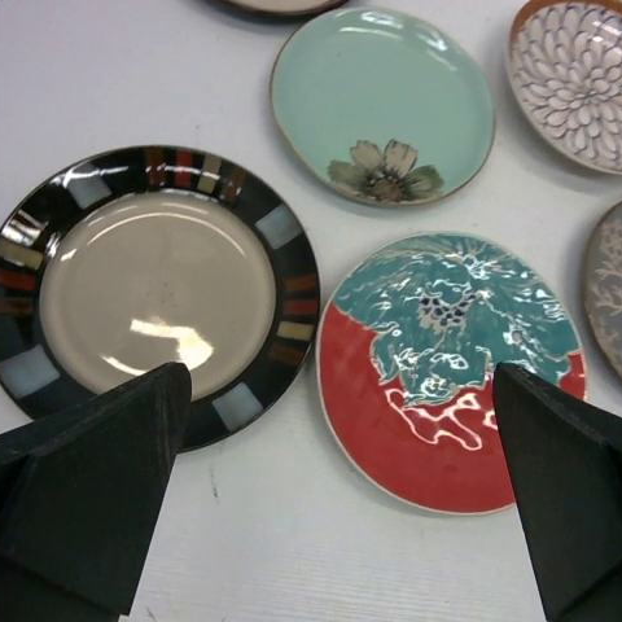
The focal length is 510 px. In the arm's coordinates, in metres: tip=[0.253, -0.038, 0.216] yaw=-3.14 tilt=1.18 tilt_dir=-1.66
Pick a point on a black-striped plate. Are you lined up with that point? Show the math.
Black-striped plate: at (156, 292)
Spot straight below the gripper: (288, 428)
Offset right in the image ≈ -0.099 m
Offset up in the image ≈ 0.095 m
Image right, in the arm's axes = (cos(yaw), sin(yaw)) = (cos(-3.14), sin(-3.14)) = (-1.000, -0.002)
Image up, in the arm's axes = (-sin(yaw), cos(yaw)) = (0.002, -1.000)
Move = offset right × image right + offset up × image up = -0.099 × (-1.000, -0.002) + 0.095 × (0.002, -1.000) = (0.099, -0.095) m
Goal = tip + move = (0.253, -0.038) + (0.099, -0.095) = (0.352, -0.133) m
Distance to move = √(0.099² + (-0.095)²) = 0.137 m
Lined up (within 0.02 m)? 0.137 ≥ 0.02, so no
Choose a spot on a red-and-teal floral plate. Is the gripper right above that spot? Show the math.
Red-and-teal floral plate: at (450, 369)
Spot straight below the gripper: (288, 428)
Offset right in the image ≈ 0.120 m
Offset up in the image ≈ 0.045 m
Image right, in the arm's axes = (cos(yaw), sin(yaw)) = (cos(-3.14), sin(-3.14)) = (-1.000, -0.002)
Image up, in the arm's axes = (-sin(yaw), cos(yaw)) = (0.002, -1.000)
Move = offset right × image right + offset up × image up = 0.120 × (-1.000, -0.002) + 0.045 × (0.002, -1.000) = (-0.120, -0.045) m
Goal = tip + move = (0.253, -0.038) + (-0.120, -0.045) = (0.133, -0.083) m
Distance to move = √((-0.120)² + (-0.045)²) = 0.128 m
Lined up (within 0.02 m)? 0.128 ≥ 0.02, so no
